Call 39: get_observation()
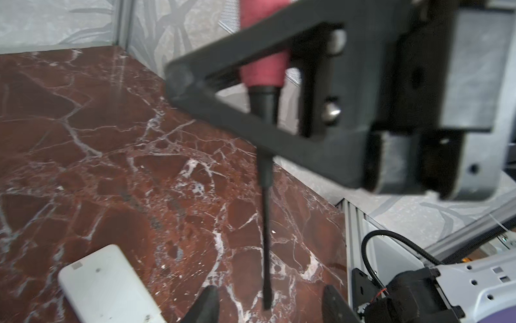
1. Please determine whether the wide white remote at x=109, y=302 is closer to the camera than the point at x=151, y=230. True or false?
True
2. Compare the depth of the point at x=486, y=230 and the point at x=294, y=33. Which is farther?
The point at x=486, y=230
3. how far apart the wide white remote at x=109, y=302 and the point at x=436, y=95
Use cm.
29.7 cm
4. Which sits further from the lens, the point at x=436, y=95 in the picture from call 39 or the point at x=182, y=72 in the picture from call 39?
The point at x=182, y=72 in the picture from call 39
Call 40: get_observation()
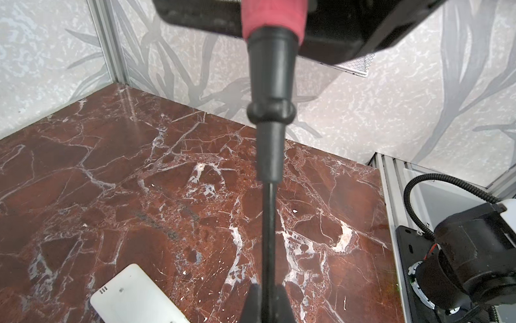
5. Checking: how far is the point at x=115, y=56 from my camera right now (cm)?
60.0 cm
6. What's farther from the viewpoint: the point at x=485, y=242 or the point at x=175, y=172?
The point at x=175, y=172
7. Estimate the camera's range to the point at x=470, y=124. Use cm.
45.4 cm
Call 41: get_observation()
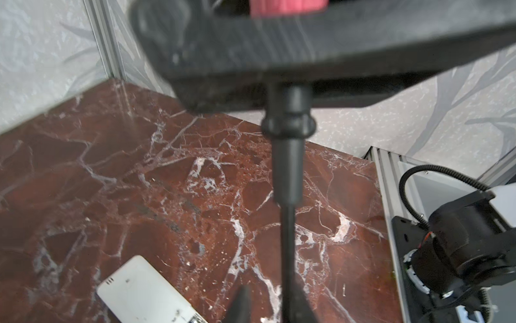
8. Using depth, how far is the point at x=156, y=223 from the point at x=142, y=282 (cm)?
8.7 cm
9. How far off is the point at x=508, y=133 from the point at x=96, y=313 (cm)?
80.8 cm
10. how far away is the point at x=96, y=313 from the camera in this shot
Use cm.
24.9 cm
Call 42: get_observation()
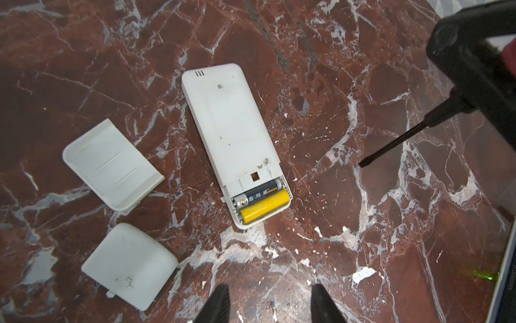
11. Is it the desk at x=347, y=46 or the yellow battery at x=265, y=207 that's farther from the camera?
The desk
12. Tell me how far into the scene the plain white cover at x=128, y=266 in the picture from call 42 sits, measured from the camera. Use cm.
14.8 cm
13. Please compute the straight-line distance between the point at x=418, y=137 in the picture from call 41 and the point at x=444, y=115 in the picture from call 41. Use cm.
6.6 cm
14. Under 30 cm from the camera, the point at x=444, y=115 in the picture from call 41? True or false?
False
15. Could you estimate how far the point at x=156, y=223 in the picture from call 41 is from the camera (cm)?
33.4 cm
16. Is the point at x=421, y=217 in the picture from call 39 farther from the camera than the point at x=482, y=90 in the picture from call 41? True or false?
True
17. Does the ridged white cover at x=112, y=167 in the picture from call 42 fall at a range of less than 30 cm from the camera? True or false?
True
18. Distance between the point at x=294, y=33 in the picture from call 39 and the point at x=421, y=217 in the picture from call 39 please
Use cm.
70.2 cm
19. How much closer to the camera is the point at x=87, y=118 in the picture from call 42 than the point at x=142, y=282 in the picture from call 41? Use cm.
9.0 cm
